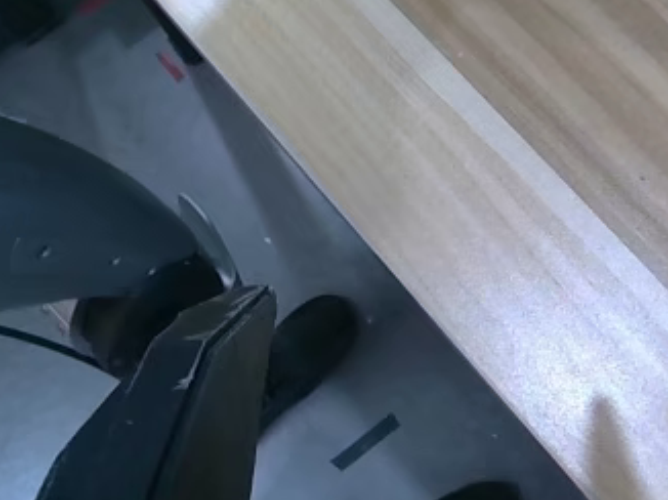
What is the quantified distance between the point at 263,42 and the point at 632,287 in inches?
5.13

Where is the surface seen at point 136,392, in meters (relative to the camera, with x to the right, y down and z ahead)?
(-0.023, 0.017, 0.098)

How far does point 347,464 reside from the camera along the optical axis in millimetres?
788

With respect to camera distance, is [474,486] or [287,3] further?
[474,486]

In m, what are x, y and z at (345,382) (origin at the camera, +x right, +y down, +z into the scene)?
(0.013, 0.132, 0.812)

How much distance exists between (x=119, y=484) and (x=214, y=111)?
0.87 metres

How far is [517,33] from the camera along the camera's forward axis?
0.24m

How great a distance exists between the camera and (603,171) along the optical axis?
0.22 metres

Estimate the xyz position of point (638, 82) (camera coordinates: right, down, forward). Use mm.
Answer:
(88, -49, 227)

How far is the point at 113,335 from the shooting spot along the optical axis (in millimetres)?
472

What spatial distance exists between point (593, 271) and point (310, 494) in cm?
62.5

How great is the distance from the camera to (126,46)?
97.3cm

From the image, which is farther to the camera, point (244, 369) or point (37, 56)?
point (37, 56)

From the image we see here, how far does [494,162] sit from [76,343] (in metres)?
0.34

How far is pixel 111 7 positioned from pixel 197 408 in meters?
0.97

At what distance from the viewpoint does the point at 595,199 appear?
0.719 feet

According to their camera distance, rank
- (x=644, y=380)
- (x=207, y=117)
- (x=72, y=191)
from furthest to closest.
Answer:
(x=207, y=117), (x=72, y=191), (x=644, y=380)

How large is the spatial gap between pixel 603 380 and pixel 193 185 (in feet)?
2.43

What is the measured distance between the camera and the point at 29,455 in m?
0.88

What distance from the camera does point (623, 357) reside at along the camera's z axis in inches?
8.11

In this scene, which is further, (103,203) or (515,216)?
(103,203)

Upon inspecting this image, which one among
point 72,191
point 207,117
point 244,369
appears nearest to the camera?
point 244,369

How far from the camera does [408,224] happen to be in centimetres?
22.6
